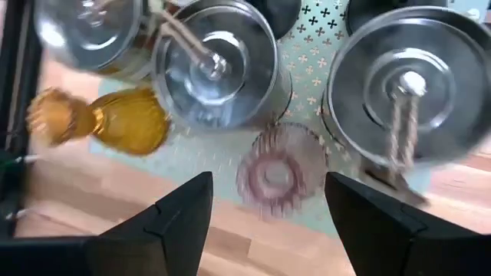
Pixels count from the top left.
(1) How far forward, along the gripper's axis, is the metal tin at column 241, row 100 from the tips of the jaws, in cm?
Solution: I'd say 4.0 centimeters.
(2) Determine whether the metal tin at column 241, row 100 is positioned to the right of the gripper in the frame. Write 1 for yes and 0 for no.
Solution: 0
(3) In this wrist-cam shot, should you move up or down to point straight at the metal tin at column 241, row 100?
Solution: Nudge it up.
